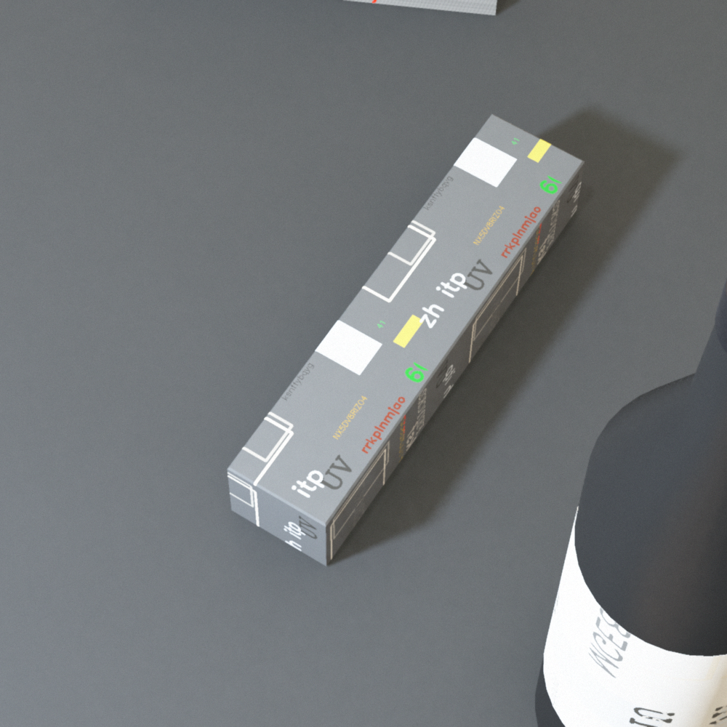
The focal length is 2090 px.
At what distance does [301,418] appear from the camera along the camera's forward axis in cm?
79.9

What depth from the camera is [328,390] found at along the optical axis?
2.639 ft

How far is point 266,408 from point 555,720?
18.1cm

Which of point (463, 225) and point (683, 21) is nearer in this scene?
point (463, 225)

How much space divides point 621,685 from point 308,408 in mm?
186

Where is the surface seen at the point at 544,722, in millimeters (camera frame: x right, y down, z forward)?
(66, 131, 764)

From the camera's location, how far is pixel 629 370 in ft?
2.801

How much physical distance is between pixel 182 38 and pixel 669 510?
0.427 meters

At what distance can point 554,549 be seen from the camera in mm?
815

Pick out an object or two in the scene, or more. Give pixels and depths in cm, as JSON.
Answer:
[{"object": "box", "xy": [404, 340], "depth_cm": 81.6}]

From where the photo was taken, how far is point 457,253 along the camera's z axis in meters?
0.835

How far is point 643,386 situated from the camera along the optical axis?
2.790 feet

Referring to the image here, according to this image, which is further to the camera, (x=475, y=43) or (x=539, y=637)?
(x=475, y=43)

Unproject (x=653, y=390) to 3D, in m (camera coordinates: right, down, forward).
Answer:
(0.086, 0.008, 0.622)

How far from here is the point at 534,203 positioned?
84.7 cm

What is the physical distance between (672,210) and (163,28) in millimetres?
241

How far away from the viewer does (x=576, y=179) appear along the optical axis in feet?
2.822

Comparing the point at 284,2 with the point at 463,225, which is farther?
the point at 284,2
